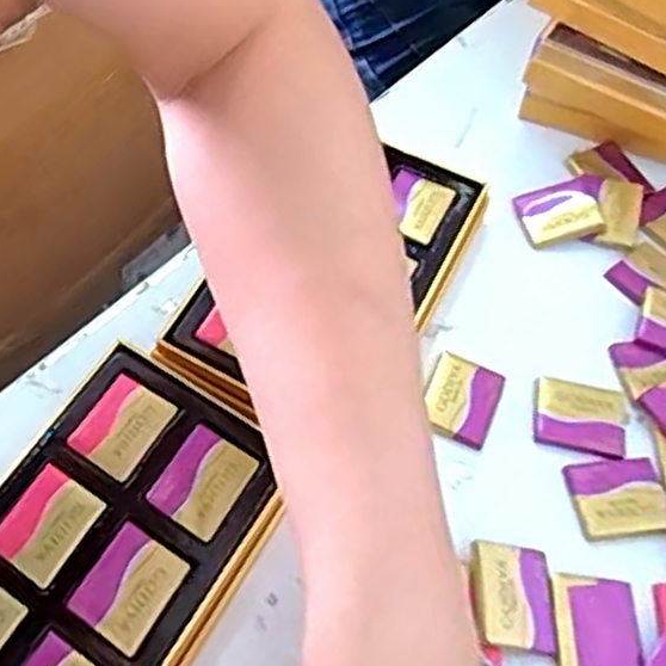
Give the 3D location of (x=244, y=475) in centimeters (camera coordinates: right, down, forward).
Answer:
(-3.8, 5.7, 37.0)

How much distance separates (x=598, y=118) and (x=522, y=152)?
4.5 centimetres

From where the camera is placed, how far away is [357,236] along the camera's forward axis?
0.851 feet

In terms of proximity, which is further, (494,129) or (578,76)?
(494,129)

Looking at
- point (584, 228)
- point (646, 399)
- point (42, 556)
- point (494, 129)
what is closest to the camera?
point (42, 556)

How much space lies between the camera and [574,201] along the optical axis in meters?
0.480

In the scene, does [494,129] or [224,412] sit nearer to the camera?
[224,412]

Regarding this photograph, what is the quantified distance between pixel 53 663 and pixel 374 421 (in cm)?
17.2

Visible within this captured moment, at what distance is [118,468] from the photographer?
367 mm

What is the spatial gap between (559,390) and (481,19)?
0.276 meters

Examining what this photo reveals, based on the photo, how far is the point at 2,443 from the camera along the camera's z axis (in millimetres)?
406

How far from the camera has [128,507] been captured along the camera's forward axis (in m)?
0.358

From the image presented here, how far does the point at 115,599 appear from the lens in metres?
0.342

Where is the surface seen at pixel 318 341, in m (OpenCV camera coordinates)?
(-0.005, 0.002, 0.252)

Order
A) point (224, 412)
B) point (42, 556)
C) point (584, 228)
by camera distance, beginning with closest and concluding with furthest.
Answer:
point (42, 556) < point (224, 412) < point (584, 228)

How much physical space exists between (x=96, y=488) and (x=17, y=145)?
0.783 ft

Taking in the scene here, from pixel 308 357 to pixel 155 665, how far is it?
15.1 cm

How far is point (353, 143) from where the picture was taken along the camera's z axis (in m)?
0.271

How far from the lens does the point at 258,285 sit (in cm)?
26.5

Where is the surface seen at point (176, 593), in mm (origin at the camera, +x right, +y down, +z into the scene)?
(-62, 99, 348)

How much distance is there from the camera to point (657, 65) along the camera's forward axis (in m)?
0.456

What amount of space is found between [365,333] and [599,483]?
0.668ft

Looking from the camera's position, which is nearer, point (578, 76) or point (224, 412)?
point (224, 412)
